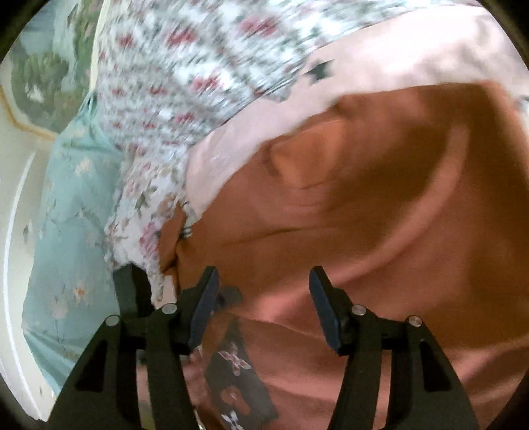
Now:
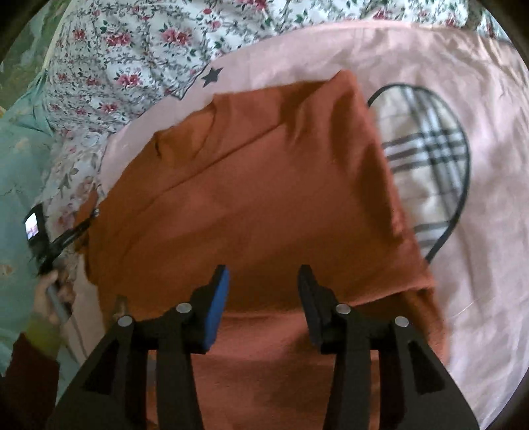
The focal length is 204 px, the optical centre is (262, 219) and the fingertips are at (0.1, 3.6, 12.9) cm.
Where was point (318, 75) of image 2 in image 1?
[456, 77]
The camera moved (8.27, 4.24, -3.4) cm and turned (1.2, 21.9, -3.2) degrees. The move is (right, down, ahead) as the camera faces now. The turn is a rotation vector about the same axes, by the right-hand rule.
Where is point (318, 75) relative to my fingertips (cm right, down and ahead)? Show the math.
In image 1: (456, 77)
Lens distortion: too large to triangulate
Depth by eye ≈ 19.5 cm
Right of the camera ≈ 6.8 cm
Down from the camera ≈ -17.2 cm
From the fingertips = (right, down, depth) − fingertips = (6.8, -17.2, 19.5) − (0.1, 3.6, 12.9) = (6.7, -20.8, 6.6) cm
Would closing now pinch that exact spot? no
